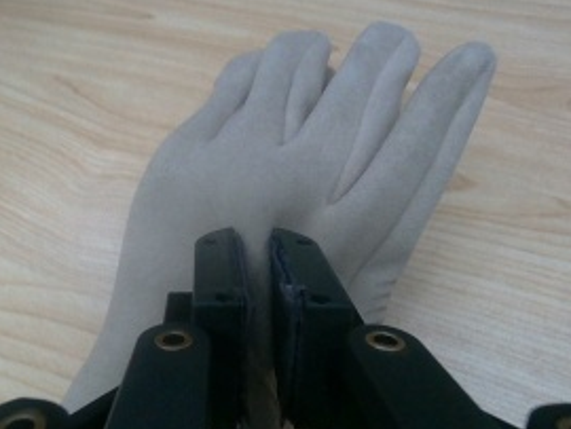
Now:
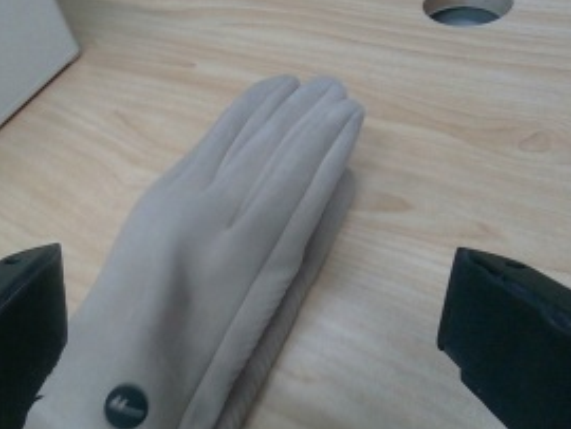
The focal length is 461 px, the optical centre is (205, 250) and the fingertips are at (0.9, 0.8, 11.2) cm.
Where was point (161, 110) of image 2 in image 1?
[122, 74]
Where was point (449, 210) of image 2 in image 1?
[518, 185]
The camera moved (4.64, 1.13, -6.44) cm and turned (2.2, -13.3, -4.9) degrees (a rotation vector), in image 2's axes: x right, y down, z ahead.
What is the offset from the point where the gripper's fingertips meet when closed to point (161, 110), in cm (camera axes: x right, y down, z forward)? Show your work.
Same point in image 1: (122, 74)
Lens distortion: small
With the camera's turn undone = (122, 74) rotated by (-2.2, 13.3, 4.9) degrees = (244, 94)
Shift in x = 244 - 161 = 83 px
Pixels from centre = 244 - 205 = 39 px
Depth = (focal length * move right - pixels from centre * move ahead) / shift = (461 * 4.64 - 39 * (-6.44)) / 83 = (2139.04 - (-251.16)) / 83 = 2390.2 / 83 = 28.8 cm
Right of the camera = (x - centre x) * depth / focal length = (161 - 205) * 28.8 / 461 = -2.7 cm
Down from the camera = (y - centre y) * depth / focal length = (110 - 250) * 28.8 / 461 = -8.7 cm
Offset = (right, down, depth) - fingertips = (-2.7, -8.7, 28.8) - (0.9, 0.8, 11.2) = (-3.6, -9.5, 17.6) cm
Would the fingertips close on that exact spot? no
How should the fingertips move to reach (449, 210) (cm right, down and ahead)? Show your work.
Same point in image 1: (518, 185)
Lens distortion: small
With the camera's turn undone = (518, 185) rotated by (-2.2, 13.3, 4.9) degrees = (711, 229)
Shift in x = 711 - 449 = 262 px
Pixels from centre = 711 - 205 = 506 px
Depth = (focal length * move right - pixels from centre * move ahead) / shift = (461 * 4.64 - 506 * (-6.44)) / 262 = (2139.04 - (-3258.64)) / 262 = 5397.68 / 262 = 20.6 cm
Right of the camera = (x - centre x) * depth / focal length = (449 - 205) * 20.6 / 461 = 10.9 cm
Down from the camera = (y - centre y) * depth / focal length = (210 - 250) * 20.6 / 461 = -1.8 cm
Offset = (right, down, depth) - fingertips = (10.9, -1.8, 20.6) - (0.9, 0.8, 11.2) = (10.0, -2.6, 9.4) cm
Would the fingertips close on that exact spot? no
